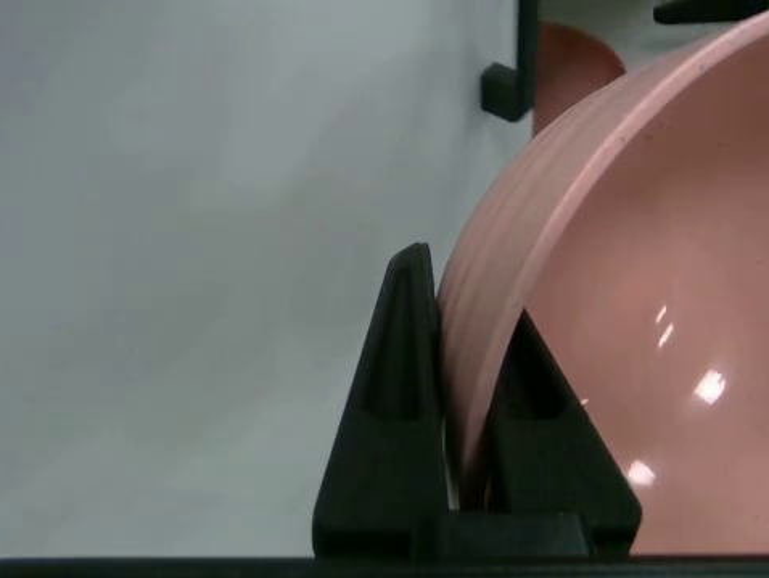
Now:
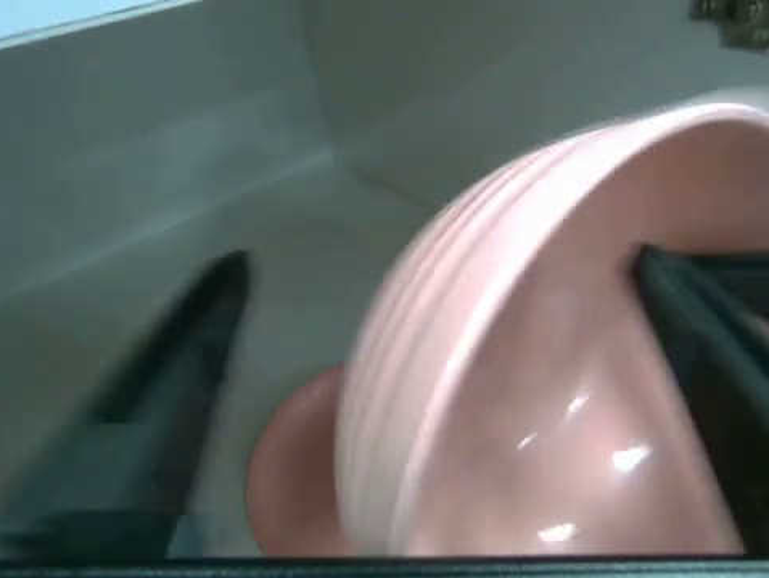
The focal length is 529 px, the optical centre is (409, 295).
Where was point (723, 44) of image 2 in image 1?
out of view
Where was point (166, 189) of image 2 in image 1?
out of view
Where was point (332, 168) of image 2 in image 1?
out of view
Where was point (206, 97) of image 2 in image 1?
out of view
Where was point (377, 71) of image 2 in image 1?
out of view
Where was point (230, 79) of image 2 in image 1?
out of view
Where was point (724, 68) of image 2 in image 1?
out of view
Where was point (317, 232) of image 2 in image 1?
out of view
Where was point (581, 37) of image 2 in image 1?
out of view
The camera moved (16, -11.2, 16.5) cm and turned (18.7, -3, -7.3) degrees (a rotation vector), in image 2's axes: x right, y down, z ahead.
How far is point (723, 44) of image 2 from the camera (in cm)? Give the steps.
In image 1: out of view, so can't triangulate
Estimated depth ≈ 27.2 cm
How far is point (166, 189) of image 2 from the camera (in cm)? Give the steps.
In image 1: out of view, so can't triangulate
Estimated depth ≈ 55.6 cm
